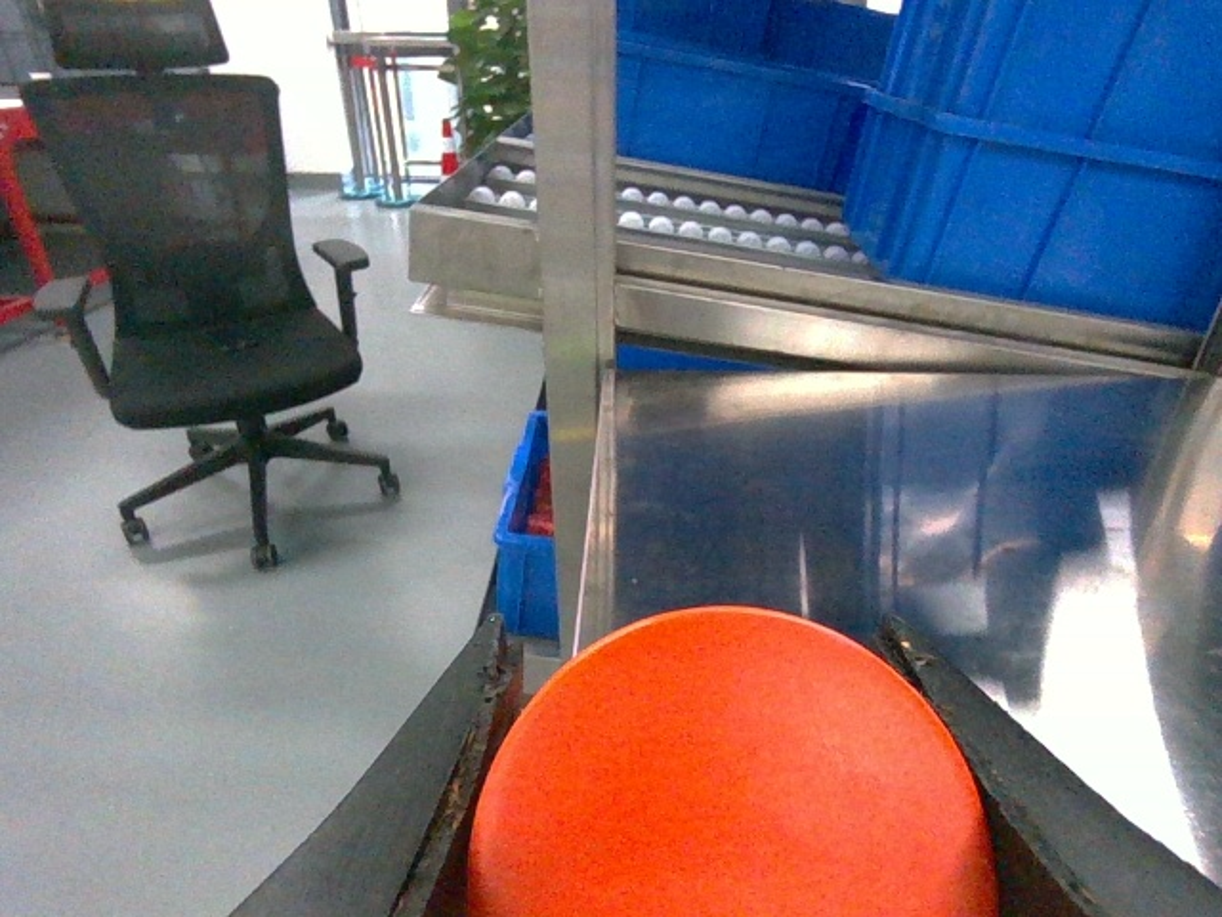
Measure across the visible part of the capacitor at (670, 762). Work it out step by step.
Physical size ≈ 4.4 cm
Opposite edges: (495, 762), (965, 762)
Size in pixels = 965 − 495 = 470 px
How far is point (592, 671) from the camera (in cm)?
7.2
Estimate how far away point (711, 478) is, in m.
0.56
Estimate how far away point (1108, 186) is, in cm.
71.7
